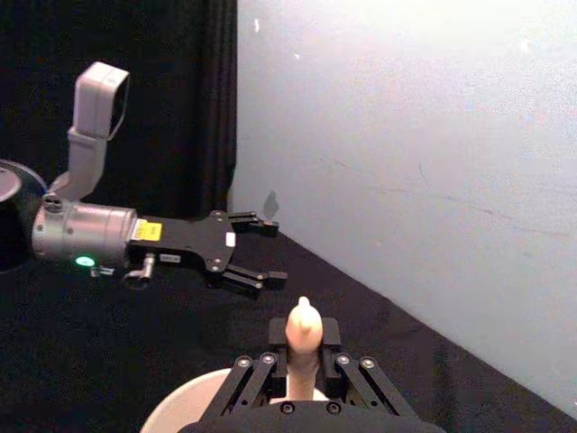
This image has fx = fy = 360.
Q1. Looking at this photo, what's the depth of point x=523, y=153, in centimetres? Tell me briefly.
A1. The distance from the camera to point x=523, y=153 is 38.0 centimetres.

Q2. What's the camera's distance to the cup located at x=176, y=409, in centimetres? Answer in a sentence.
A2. The cup located at x=176, y=409 appears at a camera distance of 23.7 centimetres.

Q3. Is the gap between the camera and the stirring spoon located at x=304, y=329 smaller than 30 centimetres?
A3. Yes

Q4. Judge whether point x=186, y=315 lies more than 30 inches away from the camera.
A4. No

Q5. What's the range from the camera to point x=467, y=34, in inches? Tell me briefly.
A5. The distance between the lens and point x=467, y=34 is 16.6 inches.

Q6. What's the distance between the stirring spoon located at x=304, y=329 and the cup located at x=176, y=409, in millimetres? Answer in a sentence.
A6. As the crow flies, the stirring spoon located at x=304, y=329 to the cup located at x=176, y=409 is 152 millimetres.

